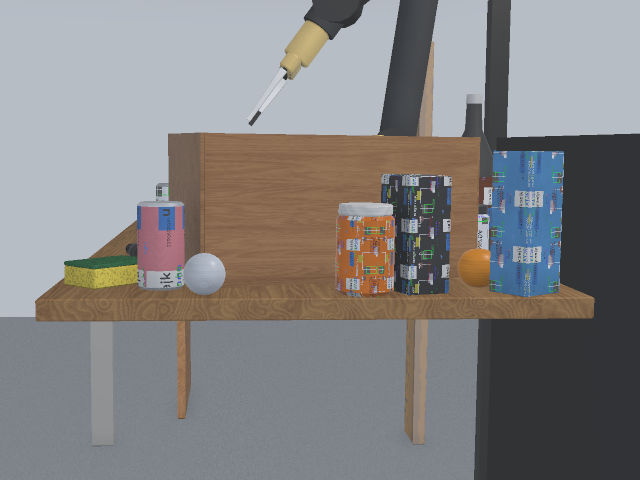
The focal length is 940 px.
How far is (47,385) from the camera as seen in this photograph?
13.942 feet

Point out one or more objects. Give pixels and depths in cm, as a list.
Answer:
- box (420,231): 129.5 cm
- jar (365,249): 126.8 cm

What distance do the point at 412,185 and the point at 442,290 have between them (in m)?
0.155

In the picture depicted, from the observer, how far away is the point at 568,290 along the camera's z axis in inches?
53.60

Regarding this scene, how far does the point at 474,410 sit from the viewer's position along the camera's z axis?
3.925 m

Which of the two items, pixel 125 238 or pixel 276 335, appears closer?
pixel 125 238

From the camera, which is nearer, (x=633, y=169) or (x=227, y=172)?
(x=227, y=172)

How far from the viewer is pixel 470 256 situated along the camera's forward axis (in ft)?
4.465

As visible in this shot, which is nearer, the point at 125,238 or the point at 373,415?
the point at 125,238

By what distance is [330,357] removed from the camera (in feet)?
16.009

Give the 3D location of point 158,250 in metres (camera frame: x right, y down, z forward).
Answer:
(-0.223, 0.015, 1.306)

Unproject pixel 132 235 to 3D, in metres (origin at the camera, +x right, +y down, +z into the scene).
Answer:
(-0.418, -0.010, 2.107)

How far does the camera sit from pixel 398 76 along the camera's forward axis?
185.8 cm

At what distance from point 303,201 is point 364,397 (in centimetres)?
283.5

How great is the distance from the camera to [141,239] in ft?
4.310

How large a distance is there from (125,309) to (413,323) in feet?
7.530

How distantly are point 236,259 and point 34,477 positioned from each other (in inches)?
80.65

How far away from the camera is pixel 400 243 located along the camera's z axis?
1.315m
